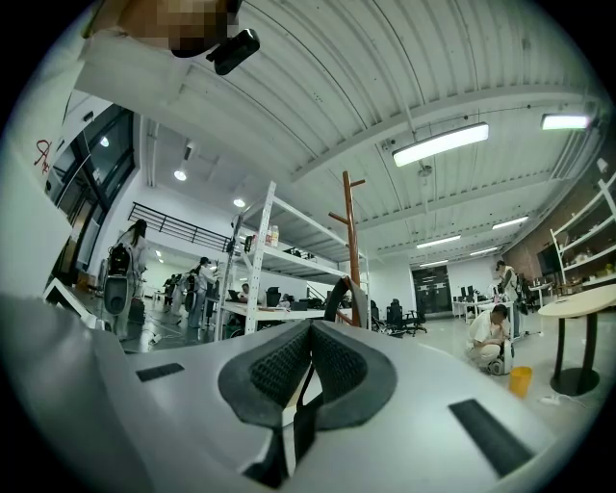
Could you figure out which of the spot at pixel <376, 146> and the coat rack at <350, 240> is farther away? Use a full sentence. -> In this photo, of the spot at pixel <376, 146> and the coat rack at <350, 240>, the more distant one is the spot at pixel <376, 146>.
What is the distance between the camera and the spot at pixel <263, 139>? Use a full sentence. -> Seen from the camera, the spot at pixel <263, 139> lies at a depth of 1.51 m.
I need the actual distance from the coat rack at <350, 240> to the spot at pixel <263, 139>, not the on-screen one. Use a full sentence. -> Measured in 3D, the distance from the coat rack at <350, 240> to the spot at pixel <263, 139> is 1.77 m.
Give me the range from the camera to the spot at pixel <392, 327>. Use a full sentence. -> Relative to the camera, the spot at pixel <392, 327> sits at a depth of 2.26 m.
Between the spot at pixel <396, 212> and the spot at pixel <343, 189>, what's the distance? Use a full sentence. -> Measured in 3D, the distance from the spot at pixel <396, 212> to the spot at pixel <343, 189> is 1.34 m.
